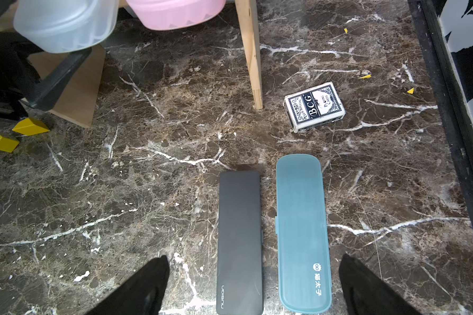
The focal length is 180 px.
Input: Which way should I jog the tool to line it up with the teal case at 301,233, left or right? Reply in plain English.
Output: Hmm, right.
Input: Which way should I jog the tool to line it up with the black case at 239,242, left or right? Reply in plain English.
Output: Hmm, left.
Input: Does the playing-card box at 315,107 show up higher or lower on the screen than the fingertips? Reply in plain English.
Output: In the picture, the playing-card box at 315,107 appears higher than the fingertips.
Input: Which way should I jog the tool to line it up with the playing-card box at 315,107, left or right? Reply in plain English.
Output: Hmm, right.
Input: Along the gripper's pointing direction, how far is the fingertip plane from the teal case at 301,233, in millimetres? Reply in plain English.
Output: 139 millimetres.
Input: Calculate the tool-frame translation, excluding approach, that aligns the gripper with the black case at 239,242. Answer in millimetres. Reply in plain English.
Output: You'd move 20 millimetres left and 137 millimetres down.
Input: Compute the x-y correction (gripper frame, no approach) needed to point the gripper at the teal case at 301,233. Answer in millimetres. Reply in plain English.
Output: You'd move 75 millimetres right and 124 millimetres down.
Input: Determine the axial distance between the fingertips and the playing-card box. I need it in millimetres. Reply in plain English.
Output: Estimated 265 millimetres.
